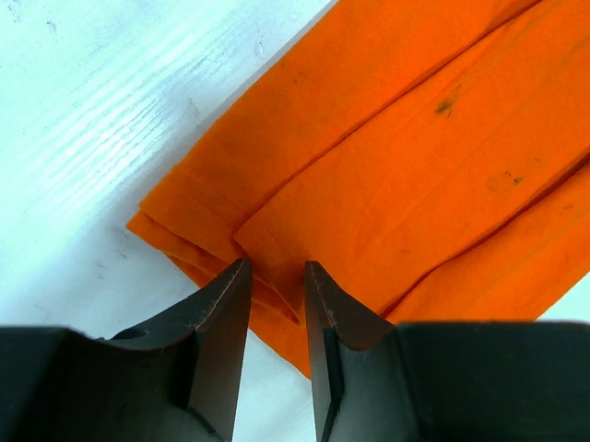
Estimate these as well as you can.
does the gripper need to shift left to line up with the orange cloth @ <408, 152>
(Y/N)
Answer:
N.
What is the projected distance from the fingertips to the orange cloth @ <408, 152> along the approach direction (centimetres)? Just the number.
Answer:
5
